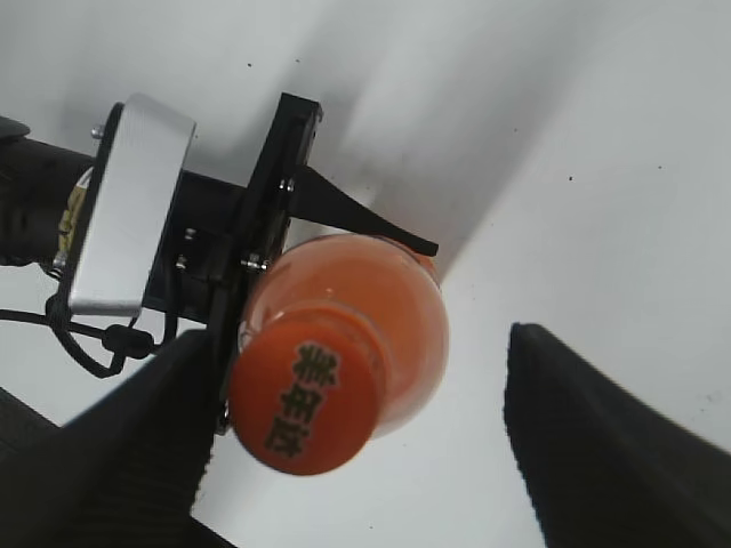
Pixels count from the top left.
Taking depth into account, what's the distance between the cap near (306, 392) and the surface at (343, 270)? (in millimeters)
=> 49 millimeters.
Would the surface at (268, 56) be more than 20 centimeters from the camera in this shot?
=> Yes.
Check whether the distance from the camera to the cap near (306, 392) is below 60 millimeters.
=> No.
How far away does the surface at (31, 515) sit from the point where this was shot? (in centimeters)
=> 6.1 centimeters.
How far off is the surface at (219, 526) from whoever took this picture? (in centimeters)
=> 35.9 centimeters.
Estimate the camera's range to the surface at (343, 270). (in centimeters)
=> 14.4 centimeters.
